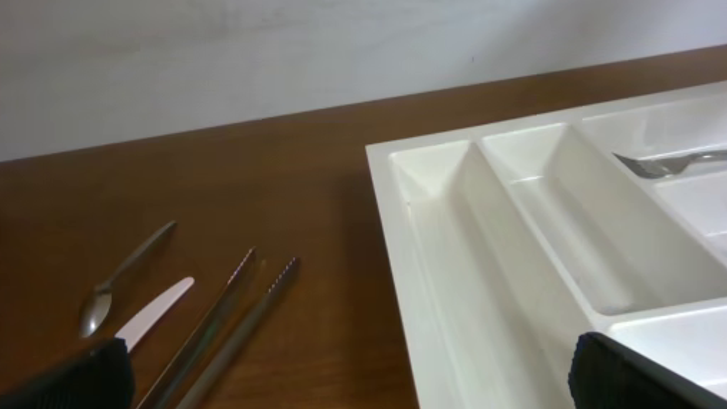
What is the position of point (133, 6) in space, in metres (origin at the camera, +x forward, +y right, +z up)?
(0.539, -0.273, 0.235)

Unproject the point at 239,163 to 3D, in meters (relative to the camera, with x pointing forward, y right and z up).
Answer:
(0.528, -0.141, 0.047)

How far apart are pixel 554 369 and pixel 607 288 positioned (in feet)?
0.253

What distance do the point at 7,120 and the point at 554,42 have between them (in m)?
0.724

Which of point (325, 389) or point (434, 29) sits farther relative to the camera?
point (434, 29)

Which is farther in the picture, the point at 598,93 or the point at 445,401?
the point at 598,93

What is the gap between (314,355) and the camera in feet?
0.985

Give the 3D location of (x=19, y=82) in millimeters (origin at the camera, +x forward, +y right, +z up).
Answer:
(580, -442, 157)

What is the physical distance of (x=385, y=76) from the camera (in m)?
0.597

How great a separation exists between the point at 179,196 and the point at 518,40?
446 mm

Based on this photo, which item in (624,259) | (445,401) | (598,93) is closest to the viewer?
(445,401)

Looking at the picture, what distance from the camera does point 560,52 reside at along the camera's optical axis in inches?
23.26

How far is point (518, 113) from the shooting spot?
1.718ft

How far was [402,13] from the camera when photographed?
55.7 centimetres

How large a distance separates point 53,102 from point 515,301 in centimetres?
61.4

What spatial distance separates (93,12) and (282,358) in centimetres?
48.8

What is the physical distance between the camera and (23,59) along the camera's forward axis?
0.565m

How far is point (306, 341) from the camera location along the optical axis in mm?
311

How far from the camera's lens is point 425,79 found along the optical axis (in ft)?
1.976

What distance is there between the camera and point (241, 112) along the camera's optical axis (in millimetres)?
615

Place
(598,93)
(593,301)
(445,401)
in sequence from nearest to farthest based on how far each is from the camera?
(445,401), (593,301), (598,93)

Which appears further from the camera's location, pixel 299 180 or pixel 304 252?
pixel 299 180

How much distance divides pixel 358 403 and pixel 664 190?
29.5cm
